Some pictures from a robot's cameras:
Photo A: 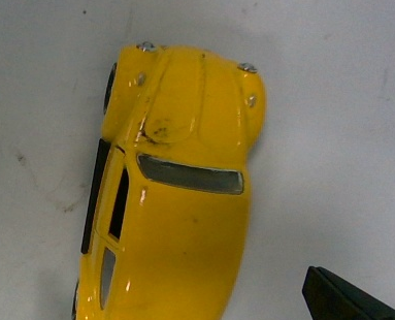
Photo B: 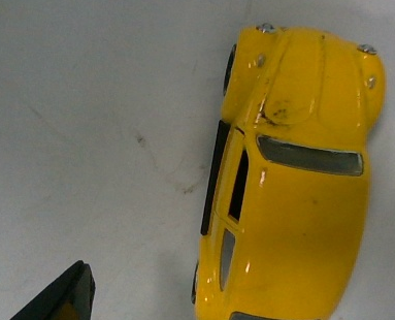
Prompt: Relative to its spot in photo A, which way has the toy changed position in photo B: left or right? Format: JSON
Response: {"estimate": "right"}

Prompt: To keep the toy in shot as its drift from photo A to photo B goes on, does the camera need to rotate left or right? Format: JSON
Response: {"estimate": "right"}

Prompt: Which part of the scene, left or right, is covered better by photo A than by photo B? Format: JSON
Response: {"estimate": "right"}

